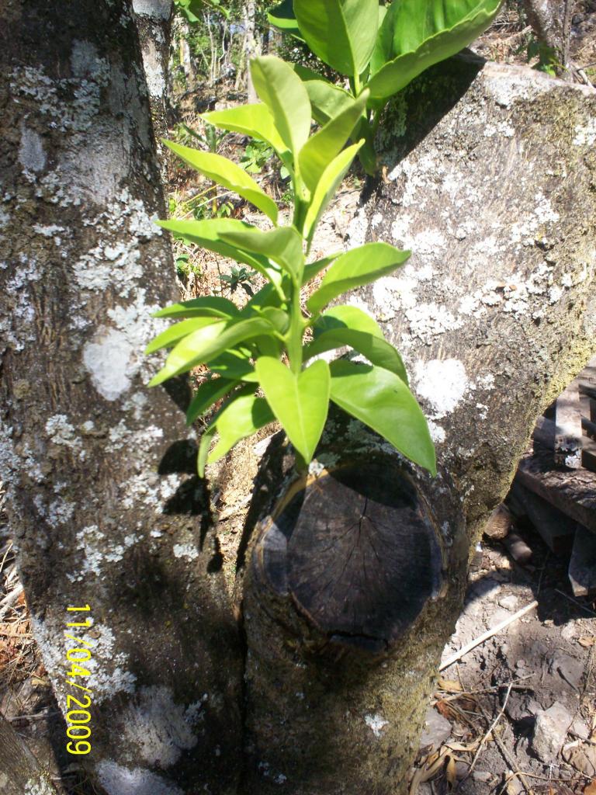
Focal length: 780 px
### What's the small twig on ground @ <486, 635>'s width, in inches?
0.4 inches.

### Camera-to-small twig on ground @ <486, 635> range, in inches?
34.6 inches.

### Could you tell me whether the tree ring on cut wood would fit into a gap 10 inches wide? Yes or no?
Yes.

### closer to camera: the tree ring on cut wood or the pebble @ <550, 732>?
The tree ring on cut wood.

